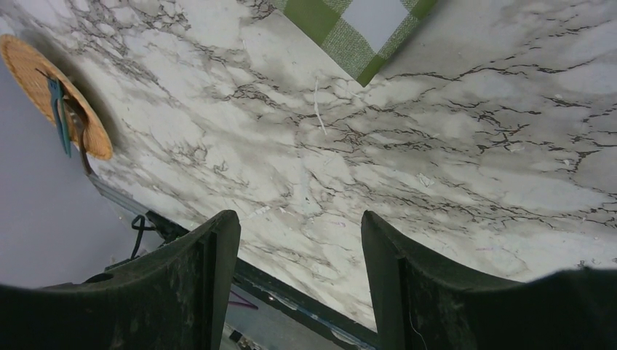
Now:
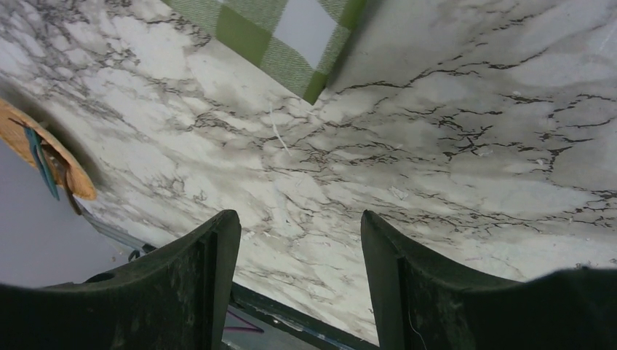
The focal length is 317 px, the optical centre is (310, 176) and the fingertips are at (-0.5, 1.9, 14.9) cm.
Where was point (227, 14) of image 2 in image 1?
out of view
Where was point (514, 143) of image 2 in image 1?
[545, 142]
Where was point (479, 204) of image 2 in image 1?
[500, 197]
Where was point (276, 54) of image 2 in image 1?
[340, 34]
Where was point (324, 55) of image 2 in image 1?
[389, 40]
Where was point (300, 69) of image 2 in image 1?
[360, 51]
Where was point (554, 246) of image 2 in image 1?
[564, 242]
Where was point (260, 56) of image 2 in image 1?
[323, 35]
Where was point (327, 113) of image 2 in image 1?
[372, 97]
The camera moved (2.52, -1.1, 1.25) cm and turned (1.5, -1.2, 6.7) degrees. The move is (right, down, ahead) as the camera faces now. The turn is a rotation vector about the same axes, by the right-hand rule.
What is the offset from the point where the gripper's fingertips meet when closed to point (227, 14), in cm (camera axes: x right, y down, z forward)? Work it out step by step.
In image 1: out of view, so can't triangulate
Depth ≈ 13.8 cm
Right of the camera = (x − centre x) × depth ÷ focal length = (227 − 310) × 13.8 ÷ 317 = -3.6 cm
Down from the camera = (y − centre y) × depth ÷ focal length = (14 − 176) × 13.8 ÷ 317 = -7.1 cm
From the fingertips = (right, down, depth) − fingertips = (-3.6, -7.1, 13.8) − (-0.5, 1.9, 14.9) = (-3.1, -9.0, -1.1) cm
Between the fingers? no
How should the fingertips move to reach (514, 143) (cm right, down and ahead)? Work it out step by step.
In image 1: (545, 142)
Lens distortion: small
Without the rotation = (545, 142) rotated by (-1.5, 1.2, -6.7) degrees = (549, 122)
Parallax in x = 549 − 514 = 35 px
Pixels from centre = 549 − 310 = 239 px
Depth = (focal length × move right − pixels from centre × move ahead) ÷ parallax = (317 × 2.52 − 239 × 1.25) ÷ 35 = (798.84 − 298.75) ÷ 35 = 500.09 ÷ 35 = 14.3 cm
Right of the camera = (x − centre x) × depth ÷ focal length = (514 − 310) × 14.3 ÷ 317 = 9.2 cm
Down from the camera = (y − centre y) × depth ÷ focal length = (143 − 176) × 14.3 ÷ 317 = -1.5 cm
From the fingertips = (right, down, depth) − fingertips = (9.2, -1.5, 14.3) − (-0.5, 1.9, 14.9) = (9.7, -3.4, -0.6) cm
Between the fingers? no
